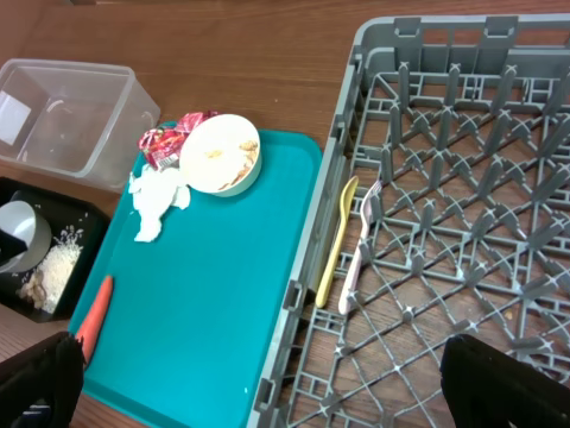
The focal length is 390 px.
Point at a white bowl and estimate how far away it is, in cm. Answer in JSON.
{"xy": [16, 218], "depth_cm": 61.5}
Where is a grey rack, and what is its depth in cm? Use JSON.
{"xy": [491, 197], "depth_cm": 42.5}
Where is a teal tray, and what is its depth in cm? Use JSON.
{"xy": [173, 370], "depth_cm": 48.8}
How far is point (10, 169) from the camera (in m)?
0.740
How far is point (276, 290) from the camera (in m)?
0.481
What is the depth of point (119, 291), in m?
0.557
